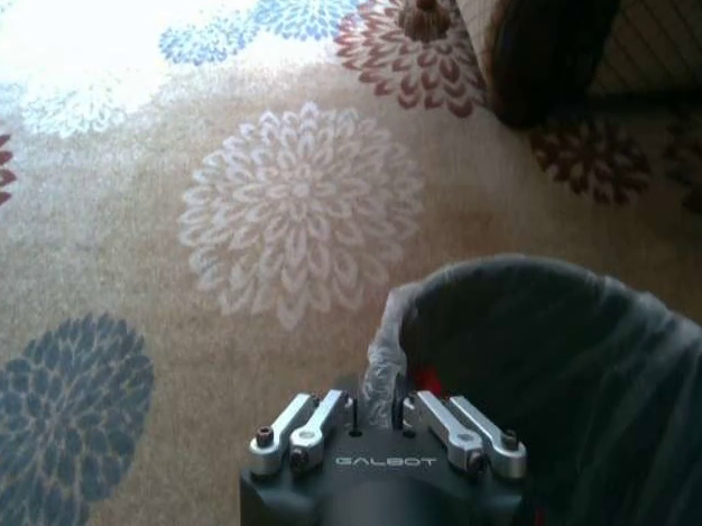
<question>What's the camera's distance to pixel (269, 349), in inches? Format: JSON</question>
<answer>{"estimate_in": 22.1}</answer>
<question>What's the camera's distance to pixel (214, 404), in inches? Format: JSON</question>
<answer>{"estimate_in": 20.5}</answer>
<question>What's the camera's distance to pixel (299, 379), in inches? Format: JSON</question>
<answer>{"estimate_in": 21.2}</answer>
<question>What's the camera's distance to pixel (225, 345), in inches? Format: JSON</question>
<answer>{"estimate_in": 22.2}</answer>
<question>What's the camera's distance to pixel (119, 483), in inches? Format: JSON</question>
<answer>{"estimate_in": 18.8}</answer>
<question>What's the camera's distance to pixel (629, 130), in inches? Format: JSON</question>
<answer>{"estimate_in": 30.2}</answer>
